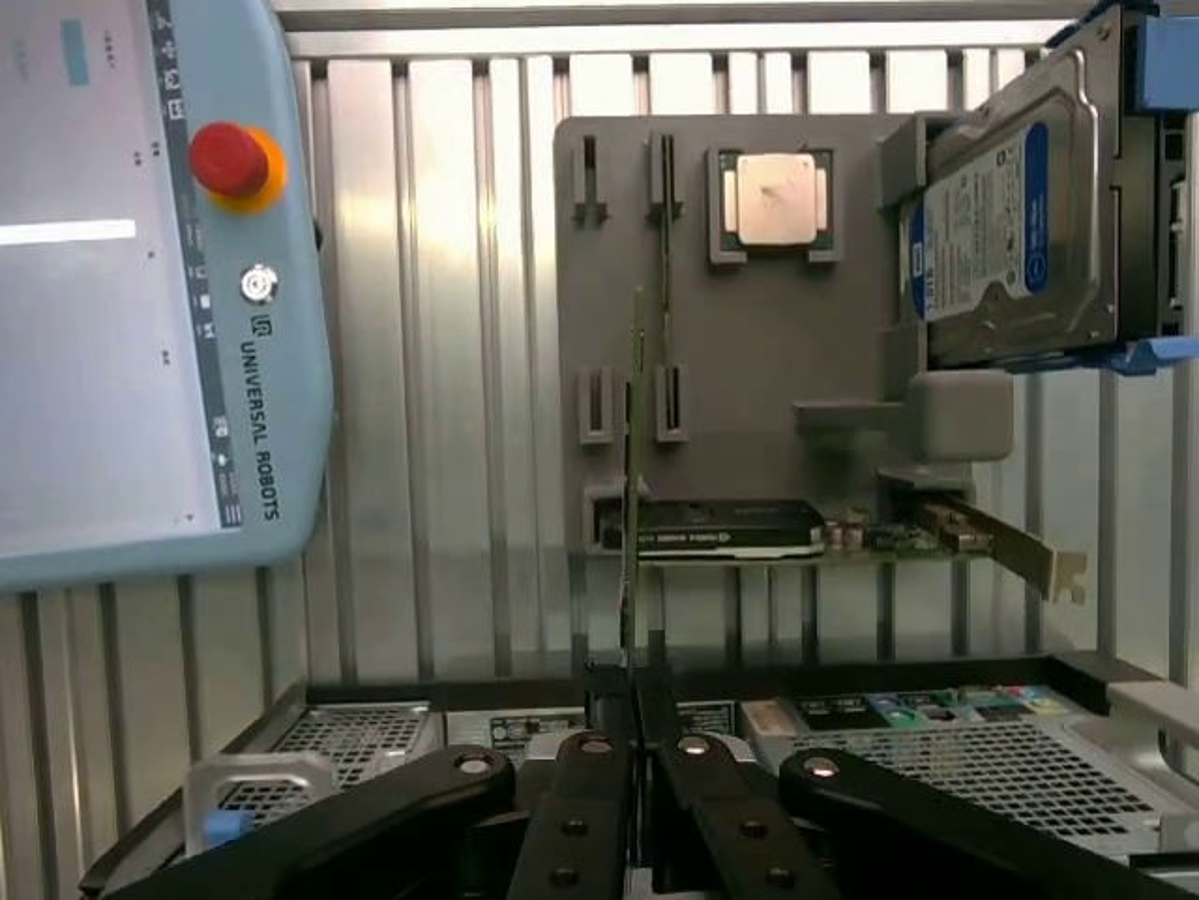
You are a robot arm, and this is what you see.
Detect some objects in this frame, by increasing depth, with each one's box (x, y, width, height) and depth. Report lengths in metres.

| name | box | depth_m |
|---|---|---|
| gray plastic holder board | [0, 0, 332, 591] | 0.331 |
| CPU processor | [719, 150, 113, 101] | 0.351 |
| gray plastic holder board | [555, 114, 350, 435] | 0.366 |

